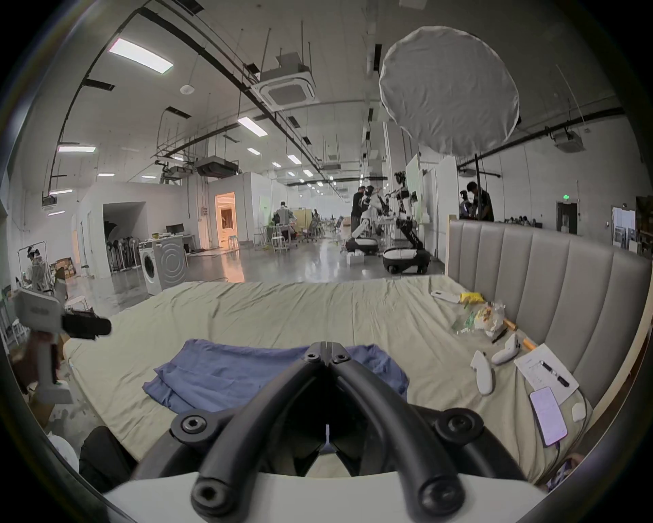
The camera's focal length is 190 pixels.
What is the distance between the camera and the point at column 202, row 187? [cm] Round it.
655 cm
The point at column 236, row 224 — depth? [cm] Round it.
713 cm
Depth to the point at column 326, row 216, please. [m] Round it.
7.39 m
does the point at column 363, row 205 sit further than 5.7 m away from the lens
no
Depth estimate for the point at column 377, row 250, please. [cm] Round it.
414 cm
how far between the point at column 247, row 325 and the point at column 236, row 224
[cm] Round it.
746 cm
